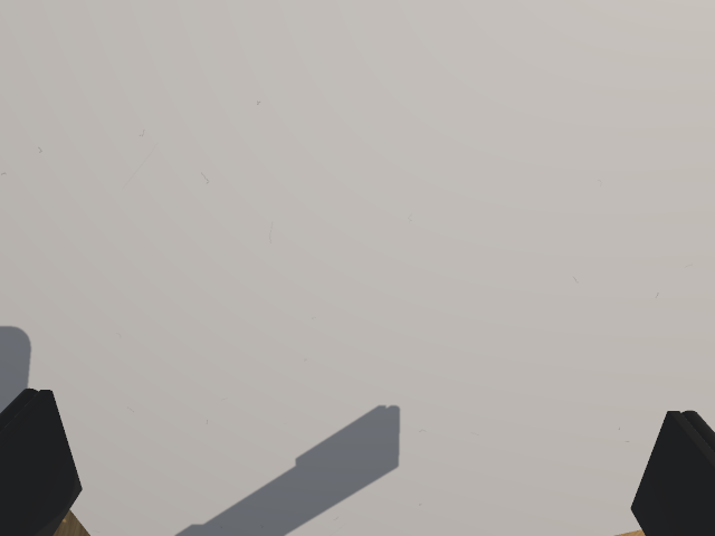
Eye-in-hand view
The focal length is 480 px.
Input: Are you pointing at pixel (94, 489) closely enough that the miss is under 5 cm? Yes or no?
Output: No
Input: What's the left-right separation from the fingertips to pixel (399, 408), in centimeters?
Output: 1.1 cm right
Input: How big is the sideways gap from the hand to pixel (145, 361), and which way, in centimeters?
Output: 5.9 cm left
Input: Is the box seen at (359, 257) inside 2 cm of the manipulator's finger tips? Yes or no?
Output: No
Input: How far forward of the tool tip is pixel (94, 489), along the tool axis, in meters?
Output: About 0.041 m
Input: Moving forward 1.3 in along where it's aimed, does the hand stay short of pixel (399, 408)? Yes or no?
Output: Yes
